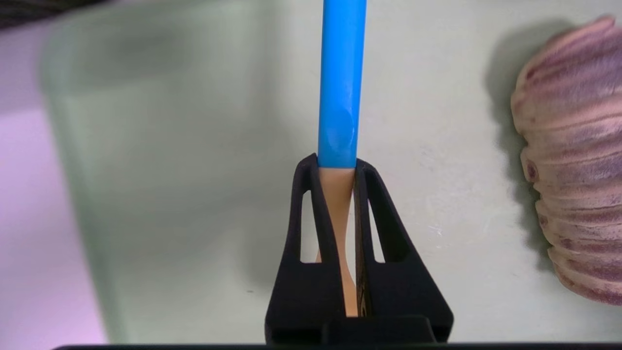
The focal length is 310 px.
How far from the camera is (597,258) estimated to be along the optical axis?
157 mm

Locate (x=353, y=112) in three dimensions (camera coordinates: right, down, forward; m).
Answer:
(0.017, -0.025, 0.122)

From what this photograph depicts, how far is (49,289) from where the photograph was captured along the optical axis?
0.201 meters

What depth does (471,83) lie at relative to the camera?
0.597 feet

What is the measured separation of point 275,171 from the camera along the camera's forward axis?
18.9 cm

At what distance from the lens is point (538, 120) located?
6.29 inches

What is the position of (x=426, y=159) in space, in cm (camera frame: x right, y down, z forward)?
(6.9, -1.0, 18.6)

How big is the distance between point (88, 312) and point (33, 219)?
0.069 metres

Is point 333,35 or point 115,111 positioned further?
point 115,111

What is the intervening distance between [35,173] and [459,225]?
0.265 meters

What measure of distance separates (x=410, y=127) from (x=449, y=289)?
4.04 inches

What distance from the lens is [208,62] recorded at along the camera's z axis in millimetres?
184

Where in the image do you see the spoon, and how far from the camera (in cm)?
[341, 83], 11.8 cm

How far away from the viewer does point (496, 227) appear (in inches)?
7.43

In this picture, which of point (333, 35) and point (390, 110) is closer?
point (333, 35)

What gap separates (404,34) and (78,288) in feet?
0.842

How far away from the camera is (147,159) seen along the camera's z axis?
19.0 cm
